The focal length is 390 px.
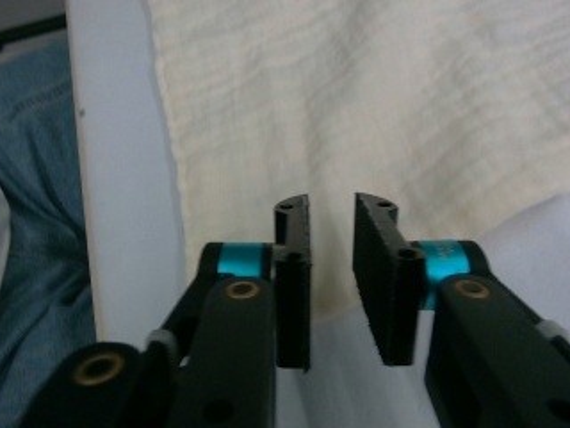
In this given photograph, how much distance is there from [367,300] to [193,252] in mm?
68

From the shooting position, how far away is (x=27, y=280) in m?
0.254

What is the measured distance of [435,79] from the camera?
15.4cm

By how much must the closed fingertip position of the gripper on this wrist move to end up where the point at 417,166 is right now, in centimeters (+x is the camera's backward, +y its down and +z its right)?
(-2.4, -2.3, 3.6)

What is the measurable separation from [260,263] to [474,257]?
0.043 meters

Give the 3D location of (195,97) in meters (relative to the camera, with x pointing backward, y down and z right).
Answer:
(-0.169, -0.051, -0.039)

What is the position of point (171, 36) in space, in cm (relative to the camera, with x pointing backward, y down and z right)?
(-19.2, -8.8, -5.6)

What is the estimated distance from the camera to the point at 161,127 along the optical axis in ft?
0.540

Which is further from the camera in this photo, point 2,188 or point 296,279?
point 2,188

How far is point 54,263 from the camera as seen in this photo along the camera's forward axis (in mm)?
267

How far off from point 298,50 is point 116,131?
8.7 centimetres

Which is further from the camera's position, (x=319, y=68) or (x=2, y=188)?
(x=2, y=188)

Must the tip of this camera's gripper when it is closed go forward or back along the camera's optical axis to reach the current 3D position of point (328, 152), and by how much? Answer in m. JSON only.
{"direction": "forward", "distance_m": 0.033}

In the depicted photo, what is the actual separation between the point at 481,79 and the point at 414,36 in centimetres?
3.6

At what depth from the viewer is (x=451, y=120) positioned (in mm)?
144

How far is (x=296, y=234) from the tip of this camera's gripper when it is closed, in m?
0.030

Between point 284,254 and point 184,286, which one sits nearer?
point 284,254

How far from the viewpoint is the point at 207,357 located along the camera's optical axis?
52 millimetres

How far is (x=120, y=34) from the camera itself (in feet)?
0.656

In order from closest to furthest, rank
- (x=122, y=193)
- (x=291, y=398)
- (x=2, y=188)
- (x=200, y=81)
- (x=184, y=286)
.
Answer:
(x=291, y=398) < (x=184, y=286) < (x=122, y=193) < (x=200, y=81) < (x=2, y=188)

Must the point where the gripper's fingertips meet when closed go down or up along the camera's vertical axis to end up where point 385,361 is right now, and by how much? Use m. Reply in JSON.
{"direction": "down", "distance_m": 0.024}

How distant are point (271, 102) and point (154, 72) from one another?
2.48 inches

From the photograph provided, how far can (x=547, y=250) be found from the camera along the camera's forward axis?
0.116 meters

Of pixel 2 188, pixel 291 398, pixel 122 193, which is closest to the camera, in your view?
pixel 291 398

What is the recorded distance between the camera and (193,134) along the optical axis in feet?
0.524

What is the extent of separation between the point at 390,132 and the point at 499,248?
0.184ft

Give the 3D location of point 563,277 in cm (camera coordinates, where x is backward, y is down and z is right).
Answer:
(-11.2, 1.9, 8.2)
